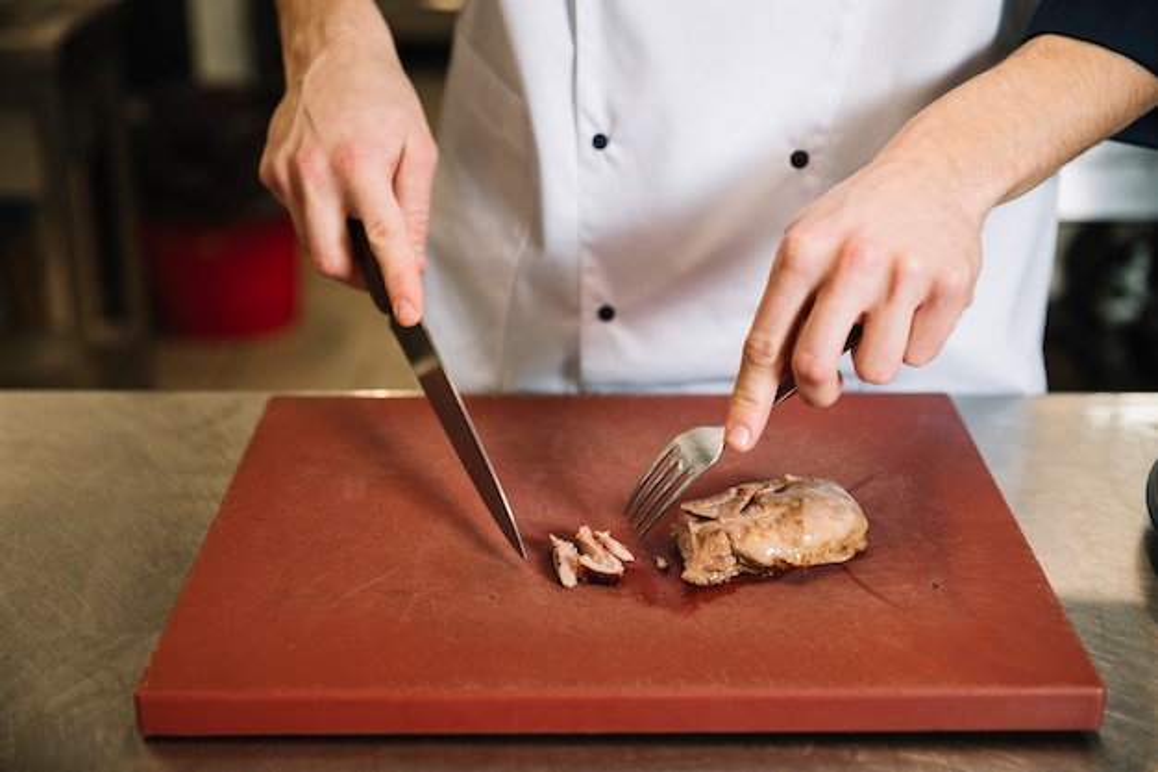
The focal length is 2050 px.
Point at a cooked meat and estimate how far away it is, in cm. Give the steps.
Location: (768, 528)
Endpoints: (676, 543), (862, 513)
Span in pixels = √((862 − 676)² + (543 − 513)²) = 188 px
Real span ≈ 10.1 cm
Depth = focal length × real span / span in pixels = 2050 × 10.1 / 188 = 110.1 cm
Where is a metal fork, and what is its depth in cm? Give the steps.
Location: (687, 463)
Endpoints: (624, 513), (859, 326)
Span in pixels = √((859 − 624)² + (513 − 326)²) = 300 px
Real span ≈ 16.9 cm
Depth = focal length × real span / span in pixels = 2050 × 16.9 / 300 = 115.5 cm
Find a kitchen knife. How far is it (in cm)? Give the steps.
Location: (437, 393)
Endpoints: (348, 223), (526, 556)
Span in pixels = √((526 − 348)² + (556 − 223)²) = 378 px
Real span ≈ 21.5 cm
Depth = focal length × real span / span in pixels = 2050 × 21.5 / 378 = 116.6 cm
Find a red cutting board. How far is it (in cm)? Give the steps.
Location: (639, 654)
Endpoints: (187, 580), (1053, 595)
Span in pixels = √((1053 − 187)² + (595 − 580)²) = 866 px
Real span ≈ 44.7 cm
Depth = focal length × real span / span in pixels = 2050 × 44.7 / 866 = 105.8 cm
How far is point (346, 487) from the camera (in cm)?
117.8
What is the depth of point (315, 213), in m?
1.202
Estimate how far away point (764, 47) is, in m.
1.301
